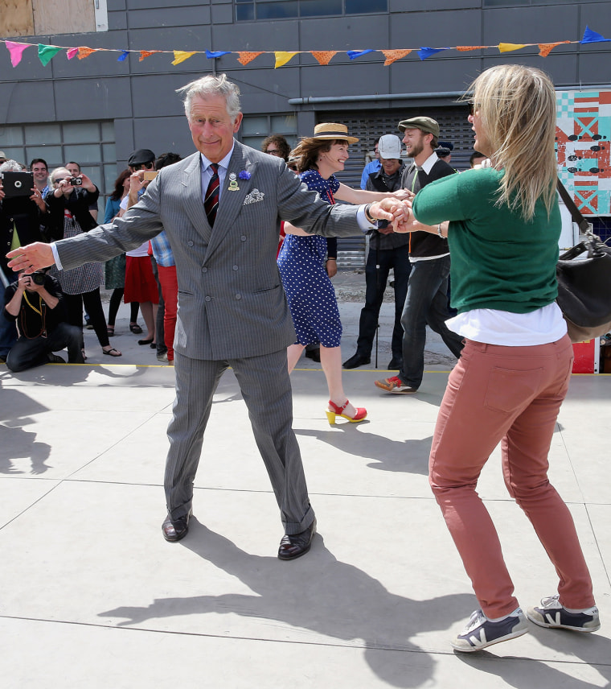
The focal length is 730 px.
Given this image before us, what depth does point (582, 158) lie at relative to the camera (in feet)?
21.7

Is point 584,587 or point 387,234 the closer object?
point 584,587

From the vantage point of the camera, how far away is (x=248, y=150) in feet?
10.4

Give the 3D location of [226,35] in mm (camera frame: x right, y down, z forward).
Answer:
(-1535, -5978, 14156)

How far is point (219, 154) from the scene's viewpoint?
3045mm

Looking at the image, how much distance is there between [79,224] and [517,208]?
247 inches

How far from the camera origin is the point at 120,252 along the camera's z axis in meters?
3.21

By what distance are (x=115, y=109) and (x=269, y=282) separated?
12977mm

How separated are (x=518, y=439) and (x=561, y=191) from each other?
0.86m

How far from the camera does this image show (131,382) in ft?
20.7

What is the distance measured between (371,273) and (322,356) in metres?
2.14

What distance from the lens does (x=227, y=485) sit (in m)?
3.99

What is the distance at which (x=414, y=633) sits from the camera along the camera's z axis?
2631 mm

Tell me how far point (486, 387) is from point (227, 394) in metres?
3.71

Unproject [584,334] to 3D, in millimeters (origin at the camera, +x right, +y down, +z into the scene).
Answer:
(978, -35, 2562)

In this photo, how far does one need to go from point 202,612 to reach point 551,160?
203 centimetres

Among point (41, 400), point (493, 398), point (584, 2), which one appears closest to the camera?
point (493, 398)

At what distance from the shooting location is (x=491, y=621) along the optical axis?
2.42m

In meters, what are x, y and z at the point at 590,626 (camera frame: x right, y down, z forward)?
(1.00, 0.99, 2.56)

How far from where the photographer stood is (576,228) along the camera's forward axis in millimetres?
6480

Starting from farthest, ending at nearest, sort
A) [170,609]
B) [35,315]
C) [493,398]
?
1. [35,315]
2. [170,609]
3. [493,398]

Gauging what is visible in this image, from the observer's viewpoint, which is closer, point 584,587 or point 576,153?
point 584,587

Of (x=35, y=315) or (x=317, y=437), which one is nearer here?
(x=317, y=437)
